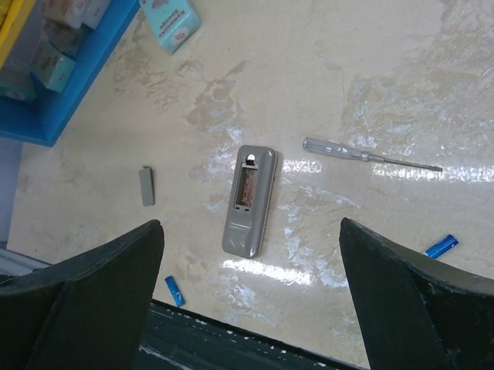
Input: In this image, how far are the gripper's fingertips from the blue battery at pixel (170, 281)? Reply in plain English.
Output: Right now, the blue battery at pixel (170, 281) is 31 cm from the gripper tips.
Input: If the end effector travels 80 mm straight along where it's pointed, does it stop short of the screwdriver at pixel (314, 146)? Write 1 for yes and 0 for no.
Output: 1
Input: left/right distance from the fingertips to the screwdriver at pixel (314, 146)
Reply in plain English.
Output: Seen from the wrist camera, the screwdriver at pixel (314, 146) is offset from the fingertips by 7 cm right.
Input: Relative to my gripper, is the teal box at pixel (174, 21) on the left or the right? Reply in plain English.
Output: With respect to the fingers, the teal box at pixel (174, 21) is located on the left.
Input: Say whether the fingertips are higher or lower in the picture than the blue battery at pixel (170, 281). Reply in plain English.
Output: In the picture, the fingertips appear higher than the blue battery at pixel (170, 281).
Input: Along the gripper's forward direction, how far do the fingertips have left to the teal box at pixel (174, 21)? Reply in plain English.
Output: The approach depth from the fingertips to the teal box at pixel (174, 21) is about 38 cm.
